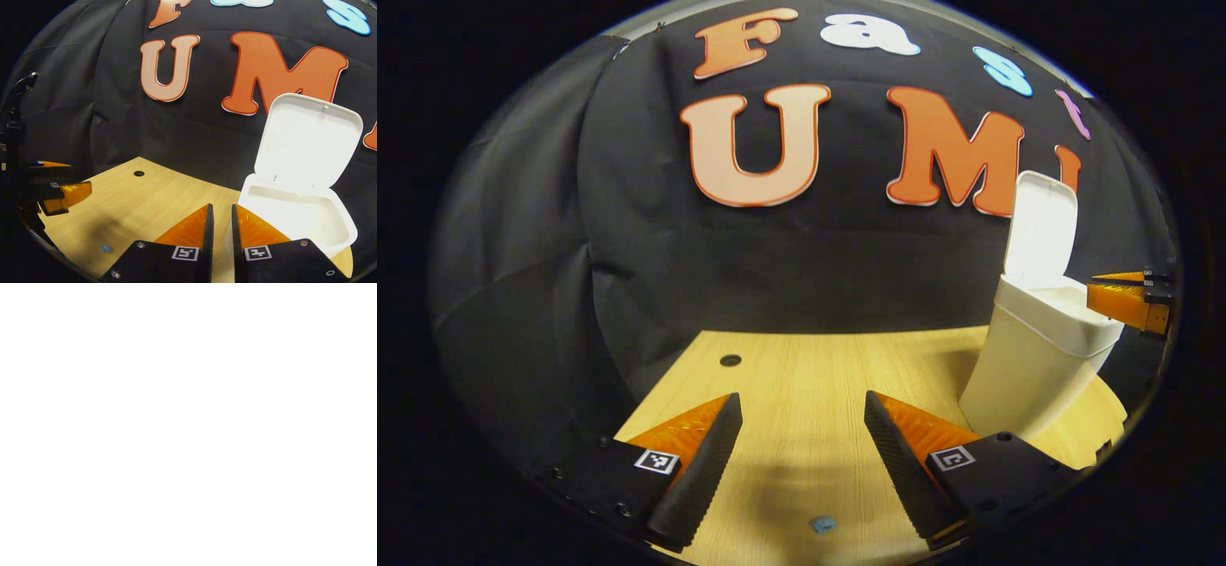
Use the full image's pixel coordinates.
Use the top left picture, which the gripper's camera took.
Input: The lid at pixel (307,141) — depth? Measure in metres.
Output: 0.197 metres.
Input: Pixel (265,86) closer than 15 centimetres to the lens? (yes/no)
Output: No.
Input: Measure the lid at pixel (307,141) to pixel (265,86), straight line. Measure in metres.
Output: 0.228 metres.
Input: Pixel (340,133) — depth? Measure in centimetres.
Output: 15.7 centimetres.
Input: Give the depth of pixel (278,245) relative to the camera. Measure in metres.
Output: 0.055 metres.
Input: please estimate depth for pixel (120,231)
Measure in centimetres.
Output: 35.1 centimetres.
